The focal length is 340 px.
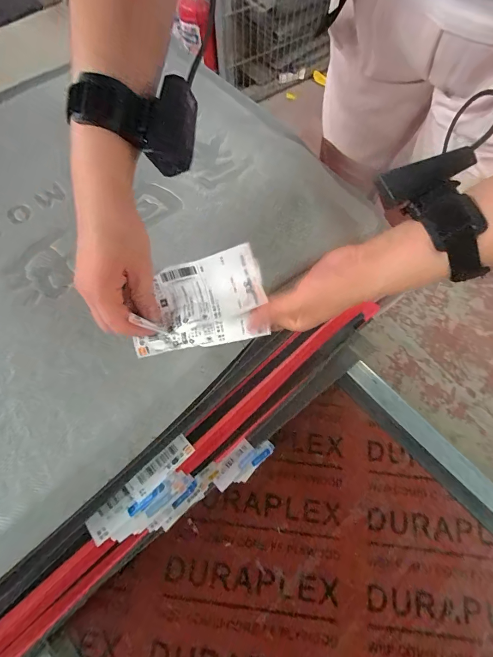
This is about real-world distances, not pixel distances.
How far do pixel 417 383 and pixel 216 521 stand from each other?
0.617m

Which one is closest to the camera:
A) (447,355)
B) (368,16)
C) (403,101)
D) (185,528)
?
(368,16)

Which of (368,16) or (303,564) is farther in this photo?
(303,564)

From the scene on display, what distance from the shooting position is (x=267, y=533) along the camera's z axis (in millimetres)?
543

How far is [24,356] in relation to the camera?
39.1 cm

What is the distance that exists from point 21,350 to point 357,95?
570 mm

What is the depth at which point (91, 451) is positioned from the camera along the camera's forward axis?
0.333 metres

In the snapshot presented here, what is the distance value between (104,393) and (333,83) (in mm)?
565

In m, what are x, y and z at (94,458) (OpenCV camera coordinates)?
(-0.142, 0.122, 0.330)

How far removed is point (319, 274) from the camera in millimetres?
301

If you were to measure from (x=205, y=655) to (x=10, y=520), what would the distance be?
367 mm

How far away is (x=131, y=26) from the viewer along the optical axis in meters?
0.248

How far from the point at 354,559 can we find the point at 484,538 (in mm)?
204

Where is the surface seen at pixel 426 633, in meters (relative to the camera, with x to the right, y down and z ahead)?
(0.256, 0.431, 0.485)

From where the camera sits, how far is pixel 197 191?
47.6 cm

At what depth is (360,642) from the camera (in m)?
0.486

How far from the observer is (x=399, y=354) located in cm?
92.7

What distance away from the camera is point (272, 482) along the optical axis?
571 mm

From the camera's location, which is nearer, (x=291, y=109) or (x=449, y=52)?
(x=449, y=52)

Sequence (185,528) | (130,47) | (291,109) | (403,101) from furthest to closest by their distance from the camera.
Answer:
1. (291,109)
2. (185,528)
3. (403,101)
4. (130,47)

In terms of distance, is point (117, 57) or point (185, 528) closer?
point (117, 57)

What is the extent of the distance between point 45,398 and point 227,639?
1.412 feet

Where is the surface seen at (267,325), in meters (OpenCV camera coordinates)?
(0.020, -0.003, 0.312)
